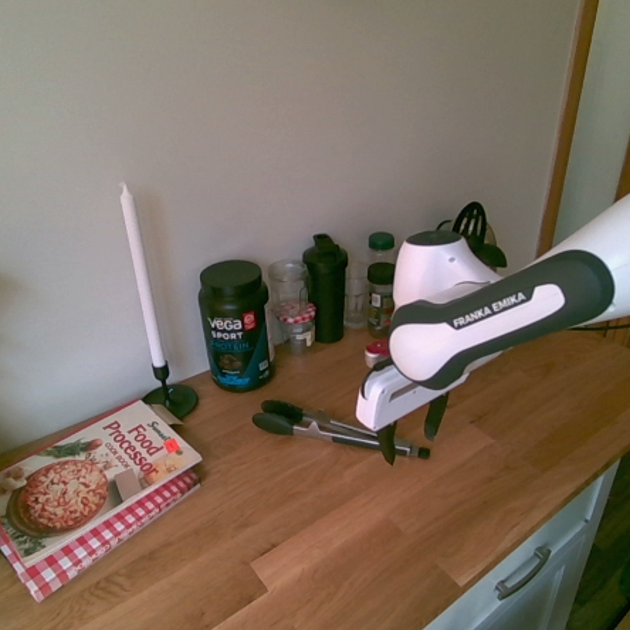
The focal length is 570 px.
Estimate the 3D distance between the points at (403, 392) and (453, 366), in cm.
20.1
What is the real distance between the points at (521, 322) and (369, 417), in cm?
29.4
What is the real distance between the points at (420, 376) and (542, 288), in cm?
16.8
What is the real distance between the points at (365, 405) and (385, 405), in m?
0.03
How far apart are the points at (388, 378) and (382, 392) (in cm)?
2.0
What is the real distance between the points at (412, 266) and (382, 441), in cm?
28.3
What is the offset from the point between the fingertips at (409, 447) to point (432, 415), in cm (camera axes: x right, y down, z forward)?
3.4, -5.0, -0.3
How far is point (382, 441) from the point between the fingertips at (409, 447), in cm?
6.5
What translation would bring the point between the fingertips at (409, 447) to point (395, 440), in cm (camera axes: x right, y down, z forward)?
-2.8, -2.3, -5.5
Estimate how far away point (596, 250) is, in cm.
46.9
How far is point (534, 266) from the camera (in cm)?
50.8
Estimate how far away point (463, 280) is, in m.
0.66
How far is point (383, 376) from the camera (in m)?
0.74
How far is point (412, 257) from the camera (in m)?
0.68
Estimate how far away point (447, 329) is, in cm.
56.7
